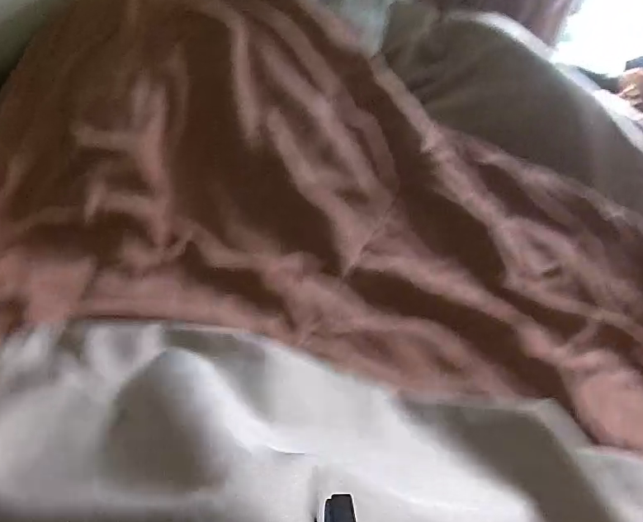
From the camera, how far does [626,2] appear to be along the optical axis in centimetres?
147.3

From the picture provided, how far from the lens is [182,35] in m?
0.475

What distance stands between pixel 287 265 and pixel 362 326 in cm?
7.3

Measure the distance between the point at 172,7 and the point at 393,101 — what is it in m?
0.263

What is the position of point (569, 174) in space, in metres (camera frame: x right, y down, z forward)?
(0.394, -0.157, 0.745)

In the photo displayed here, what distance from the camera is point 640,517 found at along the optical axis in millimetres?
249

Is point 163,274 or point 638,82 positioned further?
point 638,82

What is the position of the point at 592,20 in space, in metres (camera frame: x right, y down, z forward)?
(1.007, -0.982, 1.594)

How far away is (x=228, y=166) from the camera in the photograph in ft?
1.367

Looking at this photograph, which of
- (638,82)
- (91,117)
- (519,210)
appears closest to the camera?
(91,117)

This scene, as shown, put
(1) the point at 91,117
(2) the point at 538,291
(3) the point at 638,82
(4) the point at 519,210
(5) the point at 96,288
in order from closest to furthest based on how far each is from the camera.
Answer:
(5) the point at 96,288
(1) the point at 91,117
(2) the point at 538,291
(4) the point at 519,210
(3) the point at 638,82

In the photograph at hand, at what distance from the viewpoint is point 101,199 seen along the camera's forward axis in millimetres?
347

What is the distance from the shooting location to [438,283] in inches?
16.13

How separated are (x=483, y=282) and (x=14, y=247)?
39.0cm

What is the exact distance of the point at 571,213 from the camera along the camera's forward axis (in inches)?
23.86

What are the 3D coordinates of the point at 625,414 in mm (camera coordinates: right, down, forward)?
(272, 121, 379)

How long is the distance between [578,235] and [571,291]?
119mm

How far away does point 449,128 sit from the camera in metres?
0.739

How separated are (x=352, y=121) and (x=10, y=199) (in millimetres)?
334

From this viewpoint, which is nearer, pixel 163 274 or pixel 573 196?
pixel 163 274

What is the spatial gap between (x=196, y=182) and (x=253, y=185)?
0.046 meters

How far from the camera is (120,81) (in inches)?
16.62
